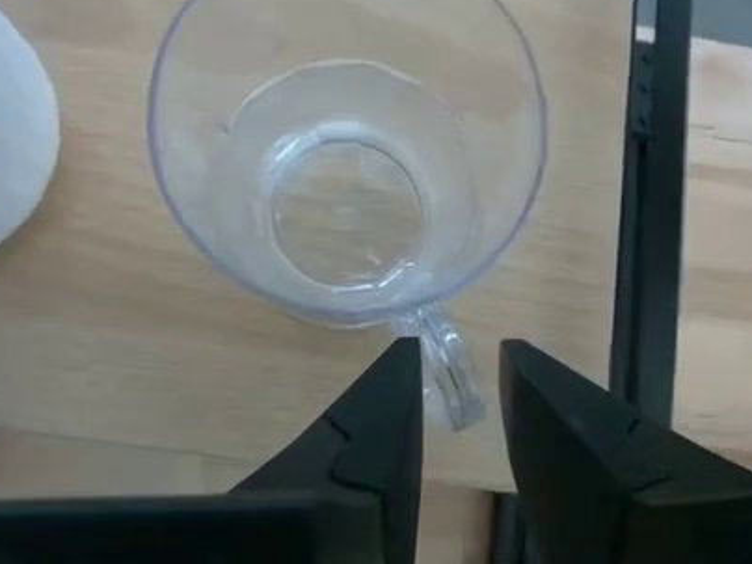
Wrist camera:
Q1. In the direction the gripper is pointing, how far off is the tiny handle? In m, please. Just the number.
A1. 0.060

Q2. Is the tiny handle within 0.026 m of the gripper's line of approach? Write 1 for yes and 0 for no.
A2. 0

